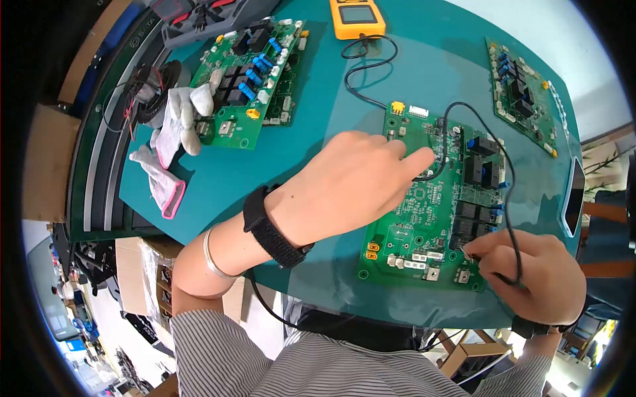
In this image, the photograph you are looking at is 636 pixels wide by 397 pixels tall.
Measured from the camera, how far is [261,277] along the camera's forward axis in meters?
0.22

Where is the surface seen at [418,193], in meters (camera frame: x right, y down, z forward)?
(0.094, -0.009, 0.207)

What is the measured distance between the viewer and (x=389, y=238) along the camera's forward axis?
0.21 meters

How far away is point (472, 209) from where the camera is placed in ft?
0.61

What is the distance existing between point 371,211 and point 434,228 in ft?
0.32

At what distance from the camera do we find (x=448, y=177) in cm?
20.5

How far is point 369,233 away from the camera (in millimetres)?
211

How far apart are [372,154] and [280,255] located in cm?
10.3

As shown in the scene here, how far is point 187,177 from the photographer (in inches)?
9.43

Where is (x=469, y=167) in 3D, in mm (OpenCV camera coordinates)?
(158, -40, 194)

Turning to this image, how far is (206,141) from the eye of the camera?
0.679ft

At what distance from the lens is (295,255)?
5.81 inches

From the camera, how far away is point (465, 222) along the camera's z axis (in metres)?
0.19

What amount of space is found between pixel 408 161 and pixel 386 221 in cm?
7.5

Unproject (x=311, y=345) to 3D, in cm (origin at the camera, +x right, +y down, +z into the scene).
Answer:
(-3.2, 22.1, 25.3)
